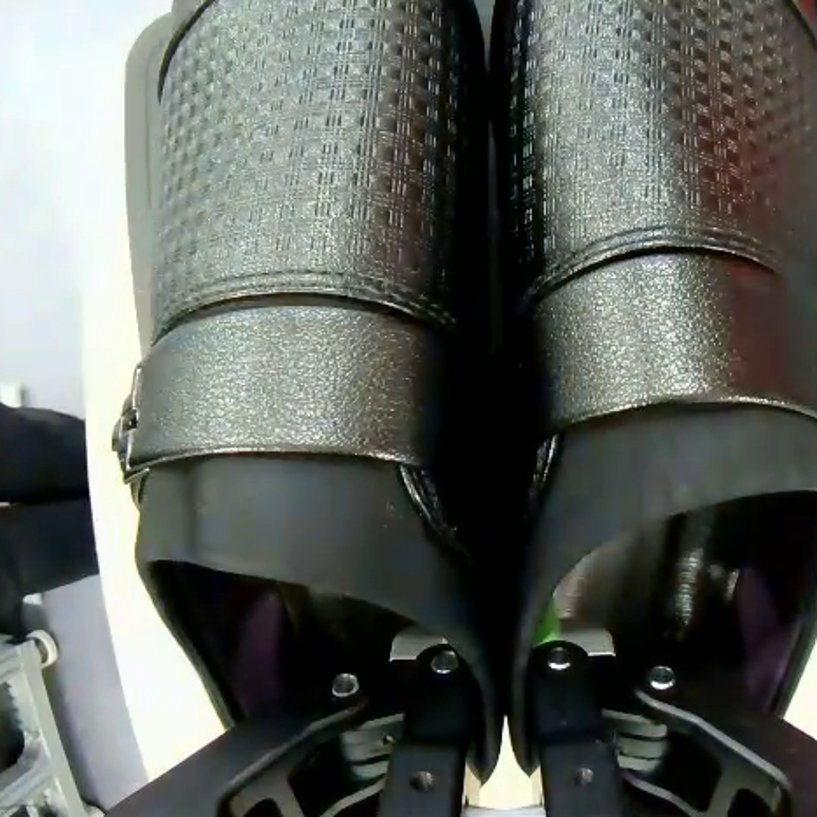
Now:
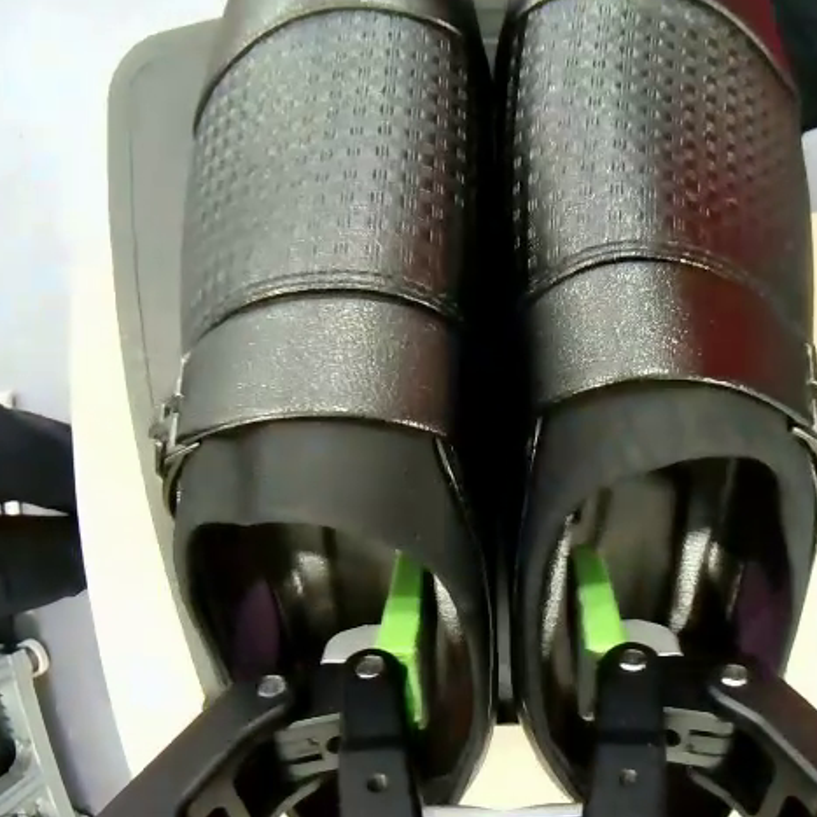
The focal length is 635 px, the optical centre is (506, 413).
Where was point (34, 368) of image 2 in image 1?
[42, 360]
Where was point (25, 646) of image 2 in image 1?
[34, 637]
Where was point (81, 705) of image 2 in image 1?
[90, 696]
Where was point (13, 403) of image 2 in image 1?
[21, 399]
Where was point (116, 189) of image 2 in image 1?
[135, 149]
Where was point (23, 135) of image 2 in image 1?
[29, 131]
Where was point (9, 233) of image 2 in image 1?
[16, 228]
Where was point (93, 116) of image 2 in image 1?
[98, 111]
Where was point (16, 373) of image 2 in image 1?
[25, 371]
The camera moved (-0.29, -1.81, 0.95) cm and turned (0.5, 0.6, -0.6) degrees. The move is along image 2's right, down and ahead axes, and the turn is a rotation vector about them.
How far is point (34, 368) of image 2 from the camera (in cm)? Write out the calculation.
Match in image 1: (42, 360)
Lens distortion: too large to triangulate
Depth ~ 116.0 cm
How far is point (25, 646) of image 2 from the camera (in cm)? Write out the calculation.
Match in image 1: (34, 637)
Lens distortion: too large to triangulate
Depth ~ 112.8 cm
